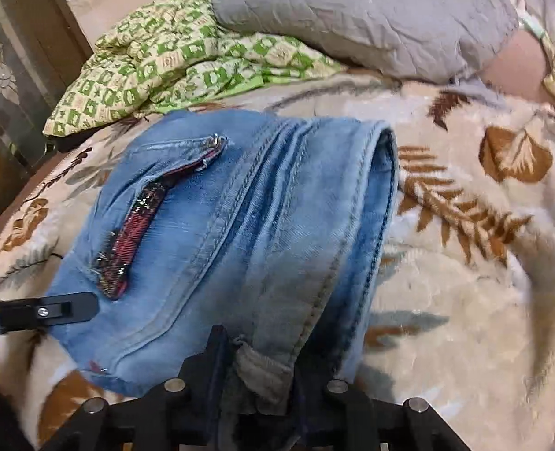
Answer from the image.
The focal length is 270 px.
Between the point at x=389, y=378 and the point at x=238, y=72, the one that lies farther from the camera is the point at x=238, y=72.
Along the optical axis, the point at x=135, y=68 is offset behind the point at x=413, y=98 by 15.1cm.
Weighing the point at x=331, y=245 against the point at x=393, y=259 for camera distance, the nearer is the point at x=331, y=245.
